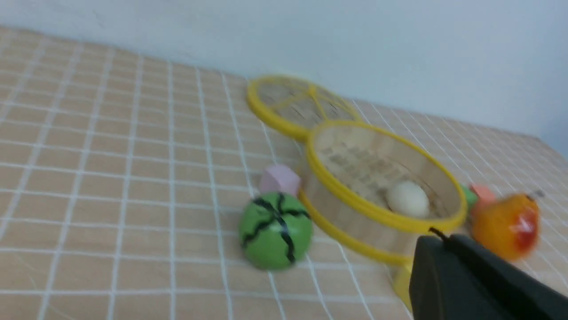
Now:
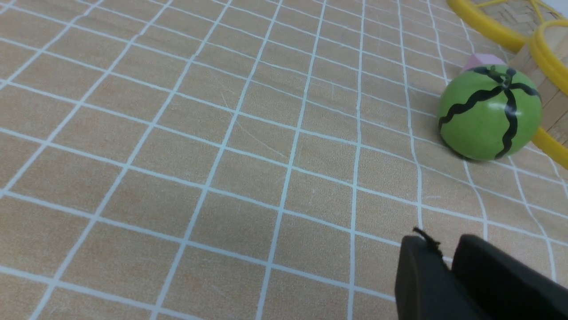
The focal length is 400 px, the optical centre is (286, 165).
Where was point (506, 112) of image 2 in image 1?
[283, 233]
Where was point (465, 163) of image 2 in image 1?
[270, 275]
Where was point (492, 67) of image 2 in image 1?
[266, 199]
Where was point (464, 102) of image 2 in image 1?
[251, 232]
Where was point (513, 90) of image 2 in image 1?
[283, 216]
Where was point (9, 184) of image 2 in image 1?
out of view
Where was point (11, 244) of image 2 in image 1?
out of view
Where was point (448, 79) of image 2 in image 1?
[252, 189]
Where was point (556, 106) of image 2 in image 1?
[330, 203]
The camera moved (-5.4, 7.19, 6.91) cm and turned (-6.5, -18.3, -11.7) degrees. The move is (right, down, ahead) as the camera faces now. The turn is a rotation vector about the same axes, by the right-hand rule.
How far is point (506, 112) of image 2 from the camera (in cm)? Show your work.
In image 1: (283, 233)
Lens distortion: small
Corrected for the turn = (283, 233) rotated by (6.5, 18.3, 11.7) degrees = (403, 200)
Parallax in x = 403 - 506 = -103 px
Pixels from centre = 403 - 286 = 117 px
Depth = (focal length * move right - pixels from centre * move ahead) / parallax = (400 * (-5.4) - 117 * 6.91) / (-103) = (-2160 - 808.47) / (-103) = -2968.47 / (-103) = 28.8 cm
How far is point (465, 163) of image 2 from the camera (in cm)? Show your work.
In image 1: (270, 275)
Lens distortion: small
Corrected for the turn = (270, 275) rotated by (6.5, 18.3, 11.7) degrees = (381, 238)
Parallax in x = 381 - 465 = -84 px
Pixels from centre = 381 - 286 = 95 px
Depth = (focal length * move right - pixels from centre * move ahead) / parallax = (400 * (-5.4) - 95 * 6.91) / (-84) = (-2160 - 656.45) / (-84) = -2816.45 / (-84) = 33.5 cm
